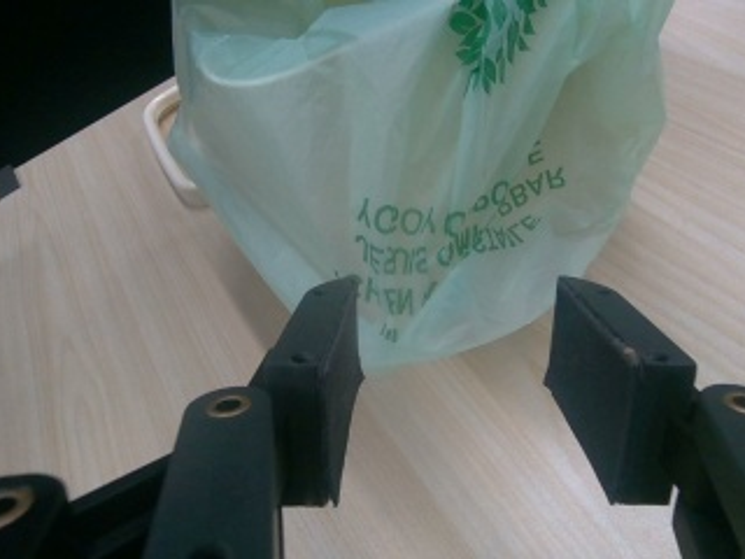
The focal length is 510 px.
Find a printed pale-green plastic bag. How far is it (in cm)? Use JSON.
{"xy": [415, 136], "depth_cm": 14.5}
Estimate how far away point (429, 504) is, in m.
0.202
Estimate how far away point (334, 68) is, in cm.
13.9
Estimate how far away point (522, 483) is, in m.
0.198
